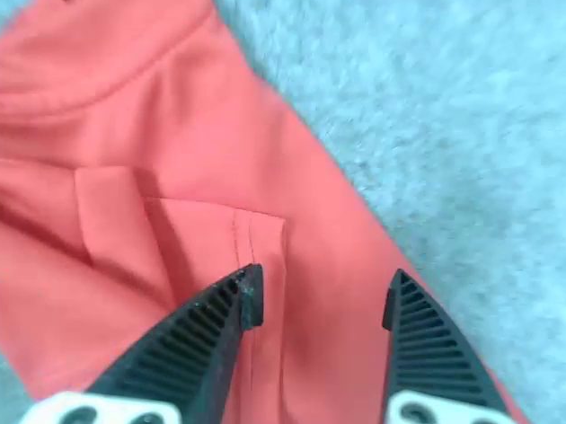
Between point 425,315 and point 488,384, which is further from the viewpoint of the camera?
point 425,315

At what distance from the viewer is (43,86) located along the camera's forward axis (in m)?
0.14

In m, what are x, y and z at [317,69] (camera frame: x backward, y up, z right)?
(-0.154, 0.054, 0.013)

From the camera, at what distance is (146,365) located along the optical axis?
8.6cm

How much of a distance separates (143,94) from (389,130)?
0.09 m

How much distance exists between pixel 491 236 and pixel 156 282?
0.14 meters

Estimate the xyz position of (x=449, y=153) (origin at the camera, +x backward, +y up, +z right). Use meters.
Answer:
(-0.168, 0.025, 0.070)

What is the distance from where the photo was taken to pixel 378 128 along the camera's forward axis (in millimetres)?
161

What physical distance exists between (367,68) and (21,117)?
0.410 ft

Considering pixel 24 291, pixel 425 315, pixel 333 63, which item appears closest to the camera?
pixel 425 315

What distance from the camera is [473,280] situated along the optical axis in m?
0.18

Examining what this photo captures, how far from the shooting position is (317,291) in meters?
0.17

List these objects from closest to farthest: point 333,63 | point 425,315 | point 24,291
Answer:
point 425,315
point 24,291
point 333,63

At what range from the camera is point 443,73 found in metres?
0.16

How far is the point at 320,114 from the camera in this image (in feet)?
0.51

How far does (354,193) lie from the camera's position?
0.16 m

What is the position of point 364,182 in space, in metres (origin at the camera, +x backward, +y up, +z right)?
(-0.163, 0.012, 0.033)

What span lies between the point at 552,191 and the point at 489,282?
0.05m

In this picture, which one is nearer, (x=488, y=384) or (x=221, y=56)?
(x=488, y=384)

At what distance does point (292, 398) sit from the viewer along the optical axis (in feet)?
0.55

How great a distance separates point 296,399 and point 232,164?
3.90 inches

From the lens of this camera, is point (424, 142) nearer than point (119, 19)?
No

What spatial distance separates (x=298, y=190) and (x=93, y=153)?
75 millimetres
